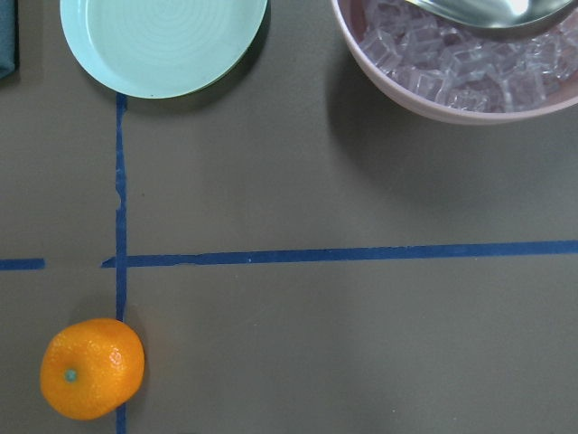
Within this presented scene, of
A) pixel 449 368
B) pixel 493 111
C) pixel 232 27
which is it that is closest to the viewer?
pixel 493 111

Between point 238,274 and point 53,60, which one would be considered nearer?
point 238,274

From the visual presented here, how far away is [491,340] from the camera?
325 millimetres

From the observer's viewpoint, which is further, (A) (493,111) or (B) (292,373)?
(B) (292,373)

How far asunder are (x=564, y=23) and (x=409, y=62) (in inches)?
4.07

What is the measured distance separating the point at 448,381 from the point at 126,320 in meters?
0.270

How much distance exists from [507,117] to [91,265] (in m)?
0.340

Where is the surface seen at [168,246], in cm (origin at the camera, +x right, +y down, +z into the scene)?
(-10.5, 2.7, 36.0)

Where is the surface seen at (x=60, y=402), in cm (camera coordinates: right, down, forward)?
(-16.7, 13.6, 30.3)

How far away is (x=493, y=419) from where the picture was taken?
32.1cm

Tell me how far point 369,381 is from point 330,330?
5.0 centimetres

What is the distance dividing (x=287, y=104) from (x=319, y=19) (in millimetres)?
78

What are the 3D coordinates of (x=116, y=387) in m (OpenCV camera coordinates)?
(-0.128, 0.127, 0.308)

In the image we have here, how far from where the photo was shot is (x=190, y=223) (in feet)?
1.180

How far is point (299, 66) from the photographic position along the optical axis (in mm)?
358

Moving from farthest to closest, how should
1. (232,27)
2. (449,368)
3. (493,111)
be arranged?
(232,27) → (449,368) → (493,111)

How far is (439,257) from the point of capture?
33.4 centimetres

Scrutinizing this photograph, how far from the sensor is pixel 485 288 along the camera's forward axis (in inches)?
12.92

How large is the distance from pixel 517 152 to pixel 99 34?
14.72 inches

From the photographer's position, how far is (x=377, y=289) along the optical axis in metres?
0.338

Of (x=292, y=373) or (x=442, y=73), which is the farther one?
(x=292, y=373)

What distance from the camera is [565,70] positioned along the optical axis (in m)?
0.276

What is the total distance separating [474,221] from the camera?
33.2cm
